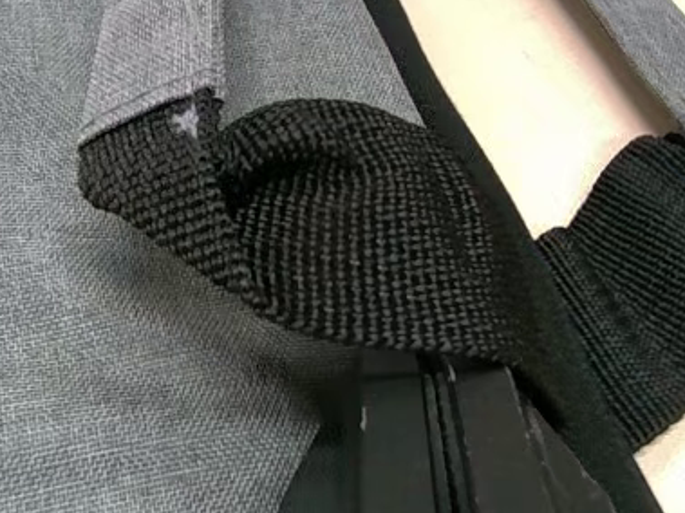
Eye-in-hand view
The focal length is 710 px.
In the real scene, the black webbing strap at (349, 233) and the spot at (159, 168) are separated by 23 mm, point to point.
Taking depth into account, the spot at (317, 298) and the spot at (664, 419) are 58 mm apart.
The camera is separated from the black webbing strap at (349, 233) by 81 mm.
The spot at (436, 223) lies at roughly 84 mm from the camera.
From where the picture was taken, the spot at (141, 132) is about 89 mm away.
Going straight from the spot at (141, 132) to the spot at (187, 188) covers 14 mm.
Measured in 3D, the distance from the spot at (436, 223) to the spot at (516, 356) is 18 mm.
